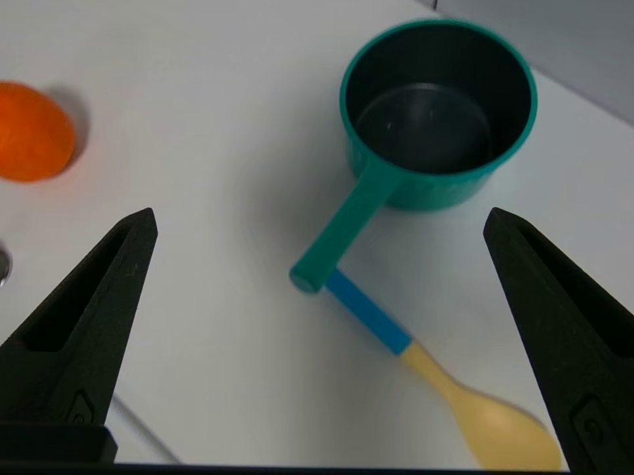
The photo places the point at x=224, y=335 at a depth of 300 millimeters.
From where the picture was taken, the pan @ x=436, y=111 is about 336 millimeters away.
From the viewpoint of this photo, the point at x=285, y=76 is 383 millimeters away.
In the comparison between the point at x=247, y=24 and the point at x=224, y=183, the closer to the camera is the point at x=224, y=183.
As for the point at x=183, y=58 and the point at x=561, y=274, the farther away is the point at x=183, y=58.
